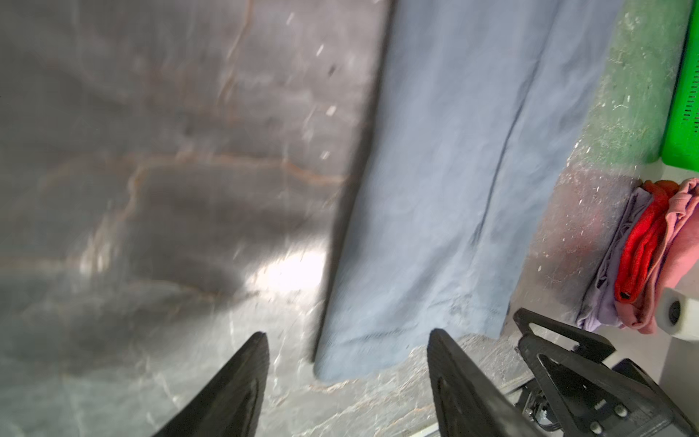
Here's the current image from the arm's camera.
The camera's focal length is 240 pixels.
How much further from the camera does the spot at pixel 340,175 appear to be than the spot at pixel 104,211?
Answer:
about 3.9 centimeters
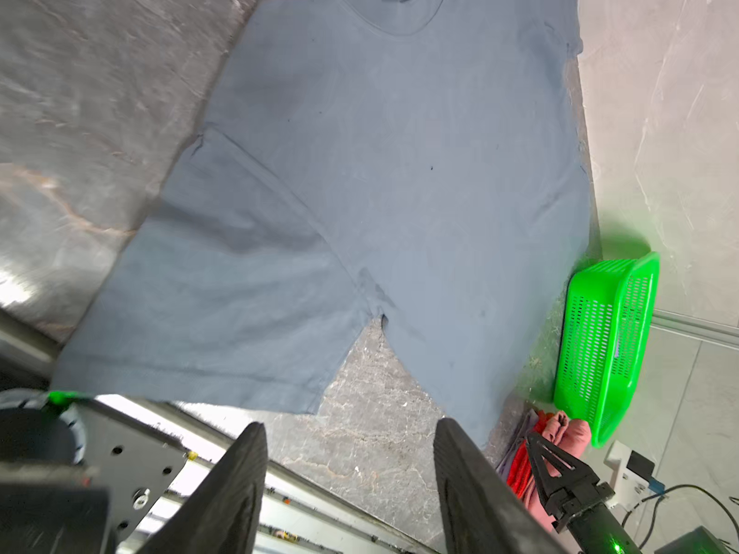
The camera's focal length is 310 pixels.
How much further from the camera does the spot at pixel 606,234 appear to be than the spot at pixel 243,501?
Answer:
about 69.4 centimeters
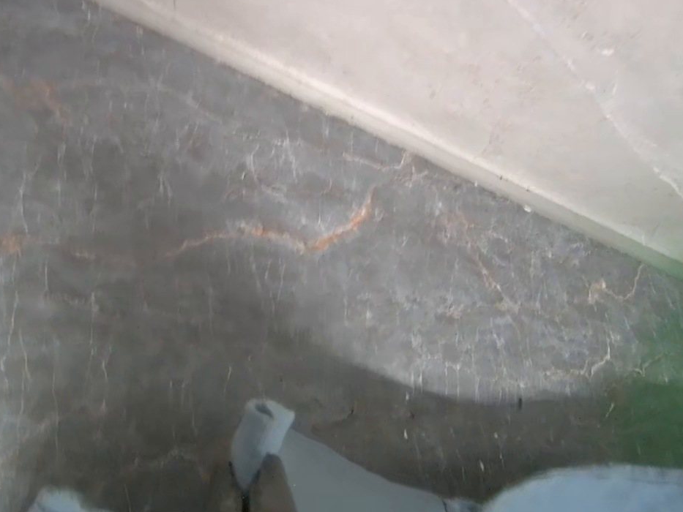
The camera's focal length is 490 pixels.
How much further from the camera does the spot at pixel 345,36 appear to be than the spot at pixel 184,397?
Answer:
about 7.5 centimeters
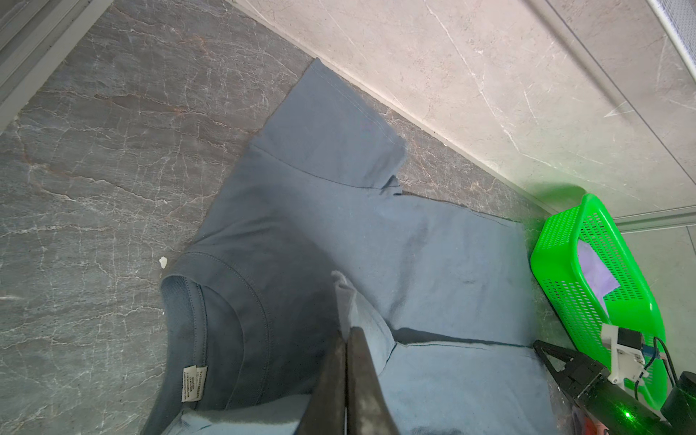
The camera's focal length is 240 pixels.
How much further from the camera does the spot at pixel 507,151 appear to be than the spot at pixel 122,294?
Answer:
about 30.7 centimeters
